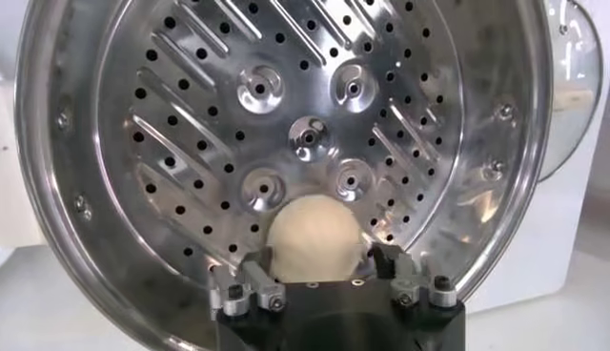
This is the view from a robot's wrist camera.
Tell me if point (x=135, y=158) is beyond 40cm from the camera. -> No.
Please report the distance between the lens and the perforated tray at (x=192, y=114). -> 21.0cm.
If you stretched a string from the perforated tray at (x=192, y=114) straight to point (x=170, y=136), how long would it be? -> 2.1cm.
Point (x=482, y=288): how much farther than point (x=279, y=110)? -> 32.6cm.
Taking 50cm as the threshold, is point (x=233, y=31) beyond it from the camera? -> No.
distance from camera to point (x=276, y=129)? -> 22.8cm.
does the camera sit more than 51cm from point (x=207, y=89) -> No.
